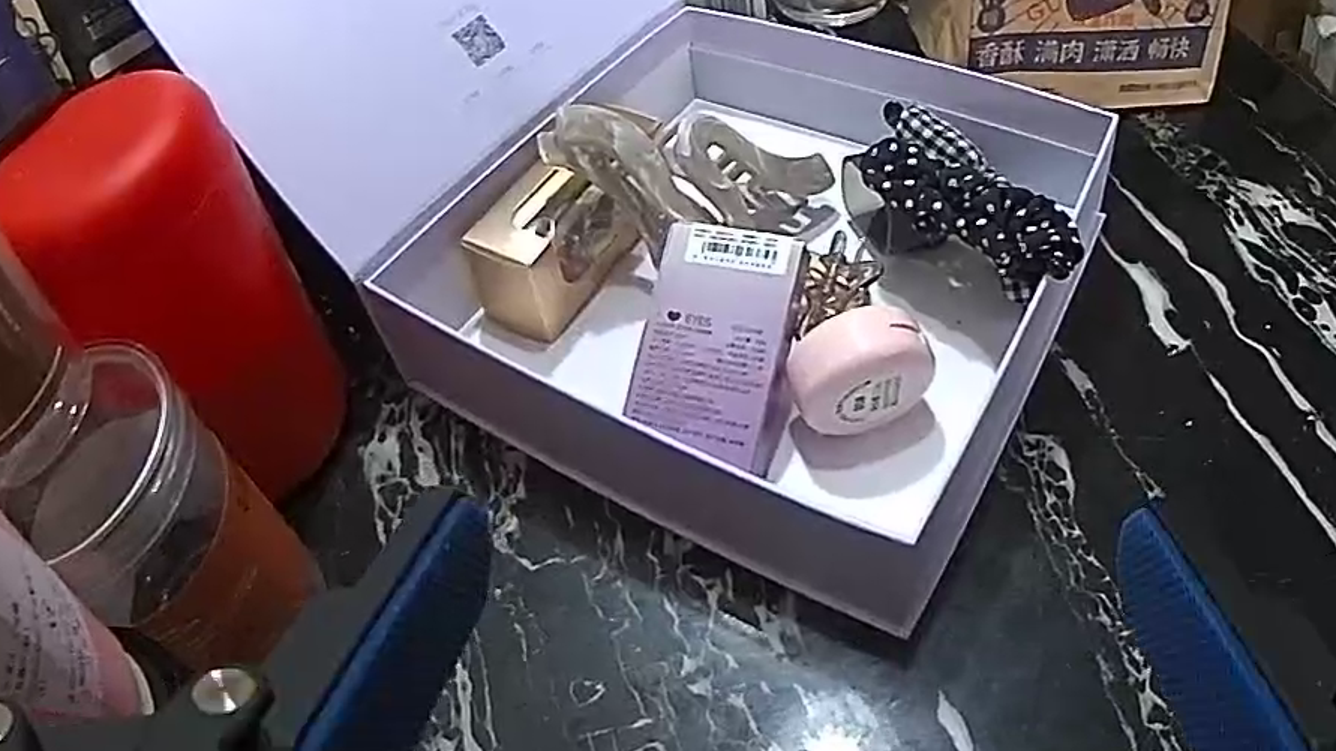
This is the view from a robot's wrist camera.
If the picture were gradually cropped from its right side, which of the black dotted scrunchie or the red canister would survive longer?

the red canister

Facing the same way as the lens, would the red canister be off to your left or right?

left

